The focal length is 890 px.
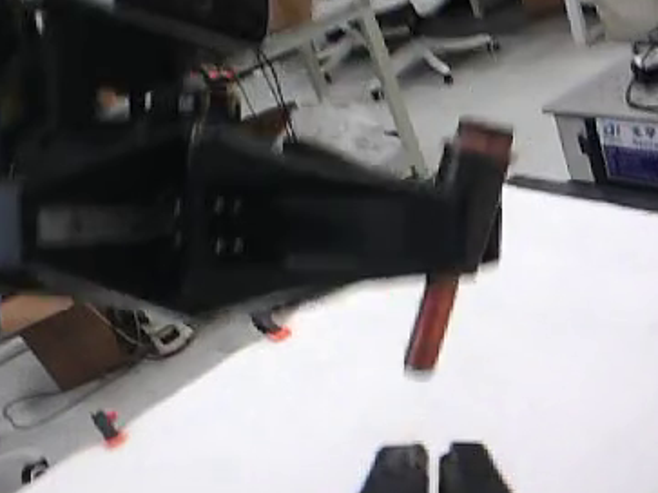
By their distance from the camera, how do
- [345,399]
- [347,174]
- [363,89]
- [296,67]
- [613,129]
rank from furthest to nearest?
[363,89] → [296,67] → [613,129] → [345,399] → [347,174]

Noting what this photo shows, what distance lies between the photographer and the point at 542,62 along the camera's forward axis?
3530mm

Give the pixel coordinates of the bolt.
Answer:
(434, 321)

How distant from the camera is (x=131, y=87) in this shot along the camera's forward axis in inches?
10.23

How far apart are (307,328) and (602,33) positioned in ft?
10.202

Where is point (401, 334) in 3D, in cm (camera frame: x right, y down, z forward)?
(5.9, 7.2, 72.4)

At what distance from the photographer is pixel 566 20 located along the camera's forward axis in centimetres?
392.5

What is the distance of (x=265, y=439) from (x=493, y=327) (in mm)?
193

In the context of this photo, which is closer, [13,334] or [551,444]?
[551,444]

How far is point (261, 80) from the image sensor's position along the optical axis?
2780mm

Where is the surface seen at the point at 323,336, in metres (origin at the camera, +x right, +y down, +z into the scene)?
(-0.005, 0.077, 0.769)

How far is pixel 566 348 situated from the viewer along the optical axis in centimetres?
62.2

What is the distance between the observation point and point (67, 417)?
7.472 feet

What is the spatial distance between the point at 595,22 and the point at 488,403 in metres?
3.360

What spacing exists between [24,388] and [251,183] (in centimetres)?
245.6

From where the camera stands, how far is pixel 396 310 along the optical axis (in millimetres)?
760

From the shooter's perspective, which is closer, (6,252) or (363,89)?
(6,252)

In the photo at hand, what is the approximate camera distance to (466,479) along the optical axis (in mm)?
104
